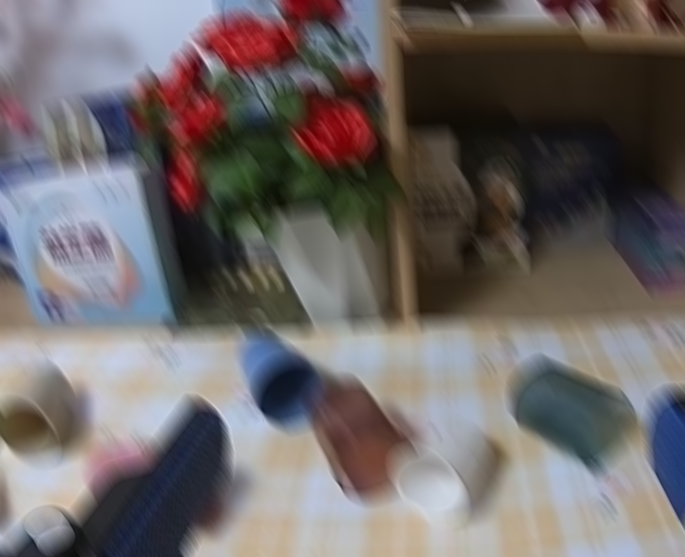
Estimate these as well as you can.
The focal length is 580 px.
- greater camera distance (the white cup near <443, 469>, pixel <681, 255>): pixel <681, 255>
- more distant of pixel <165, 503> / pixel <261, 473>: pixel <261, 473>
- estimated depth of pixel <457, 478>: 0.40 m
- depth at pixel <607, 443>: 0.44 m
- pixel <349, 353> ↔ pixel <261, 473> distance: 0.20 m
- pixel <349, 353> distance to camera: 0.67 m
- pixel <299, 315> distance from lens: 0.82 m
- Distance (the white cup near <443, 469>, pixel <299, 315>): 0.43 m
